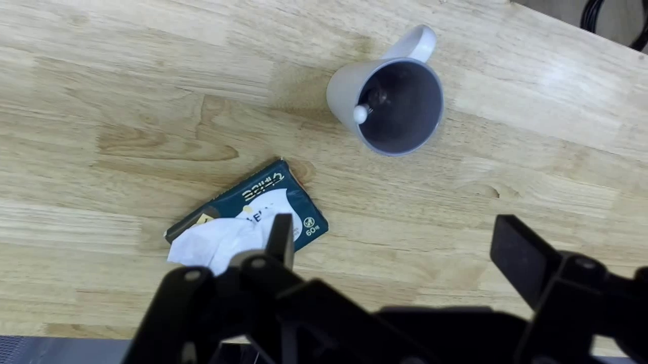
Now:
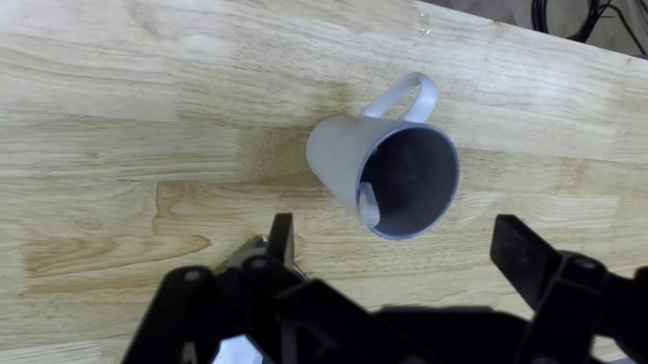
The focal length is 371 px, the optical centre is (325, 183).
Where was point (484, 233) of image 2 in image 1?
[478, 198]
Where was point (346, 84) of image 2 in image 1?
[369, 38]
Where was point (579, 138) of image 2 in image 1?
[582, 125]
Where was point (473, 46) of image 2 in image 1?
[487, 21]
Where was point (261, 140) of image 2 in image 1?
[291, 75]
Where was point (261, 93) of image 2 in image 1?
[296, 34]
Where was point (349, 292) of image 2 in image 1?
[348, 225]
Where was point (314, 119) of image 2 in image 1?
[337, 64]
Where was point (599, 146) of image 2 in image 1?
[601, 136]
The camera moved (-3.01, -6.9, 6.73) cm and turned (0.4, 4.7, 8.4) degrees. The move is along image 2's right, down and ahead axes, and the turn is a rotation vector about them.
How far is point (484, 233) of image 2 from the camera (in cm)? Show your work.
Same point in image 1: (478, 198)
Lens distortion: small
Corrected for the turn = (478, 198) rotated by (-0.4, -4.7, -8.4) degrees = (444, 180)
Parallax in y = 180 - 233 = -53 px
Pixels from centre = 180 - 183 = -3 px
Depth = (focal length * move down - pixels from centre * move ahead) / parallax = (371 * (-6.9) - (-3) * 6.73) / (-53) = (-2559.9 - (-20.19)) / (-53) = -2539.71 / (-53) = 47.9 cm
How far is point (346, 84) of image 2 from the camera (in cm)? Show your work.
Same point in image 1: (369, 38)
Lens distortion: small
Corrected for the turn = (369, 38) rotated by (-0.4, -4.7, -8.4) degrees = (317, 39)
Parallax in y = 39 - 84 = -45 px
Pixels from centre = 39 - 183 = -144 px
Depth = (focal length * move down - pixels from centre * move ahead) / parallax = (371 * (-6.9) - (-144) * 6.73) / (-45) = (-2559.9 - (-969.12)) / (-45) = -1590.78 / (-45) = 35.4 cm
